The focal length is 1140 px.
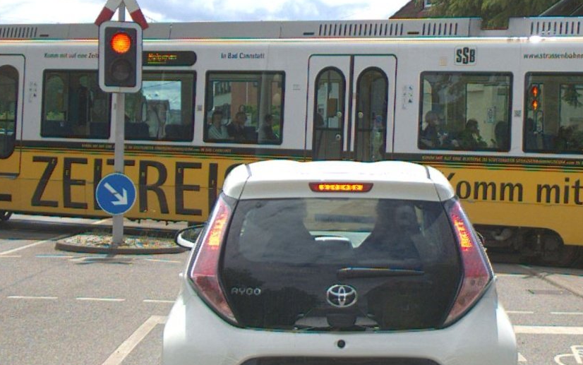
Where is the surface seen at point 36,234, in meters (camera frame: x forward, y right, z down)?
(21.09, -4.65, 0.89)

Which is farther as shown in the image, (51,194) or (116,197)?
(51,194)

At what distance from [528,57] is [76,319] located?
364 inches

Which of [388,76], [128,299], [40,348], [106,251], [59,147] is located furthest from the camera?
[59,147]

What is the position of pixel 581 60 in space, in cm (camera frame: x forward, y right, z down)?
(1697, 437, -175)

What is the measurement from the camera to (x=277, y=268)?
4971 millimetres

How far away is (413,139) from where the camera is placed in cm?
1814

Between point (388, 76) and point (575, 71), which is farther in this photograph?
point (388, 76)

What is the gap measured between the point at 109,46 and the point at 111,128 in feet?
13.2

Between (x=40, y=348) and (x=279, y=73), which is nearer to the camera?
(x=40, y=348)

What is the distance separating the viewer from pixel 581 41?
16985 mm

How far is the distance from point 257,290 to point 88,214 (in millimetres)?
16001

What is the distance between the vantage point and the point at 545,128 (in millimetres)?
19409

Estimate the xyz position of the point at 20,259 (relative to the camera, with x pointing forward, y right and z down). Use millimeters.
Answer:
(15821, -3710, 999)

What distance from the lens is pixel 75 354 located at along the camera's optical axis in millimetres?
8657

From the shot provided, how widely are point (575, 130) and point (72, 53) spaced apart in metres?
9.15

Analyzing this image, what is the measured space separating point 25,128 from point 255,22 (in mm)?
4928

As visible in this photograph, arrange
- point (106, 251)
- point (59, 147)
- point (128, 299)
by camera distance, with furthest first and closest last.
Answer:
1. point (59, 147)
2. point (106, 251)
3. point (128, 299)

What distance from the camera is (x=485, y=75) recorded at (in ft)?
57.4

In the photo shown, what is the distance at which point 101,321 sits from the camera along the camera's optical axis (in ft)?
33.9

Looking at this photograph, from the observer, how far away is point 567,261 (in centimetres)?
1824

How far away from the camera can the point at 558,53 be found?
1711 cm

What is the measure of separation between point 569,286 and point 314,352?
978 cm
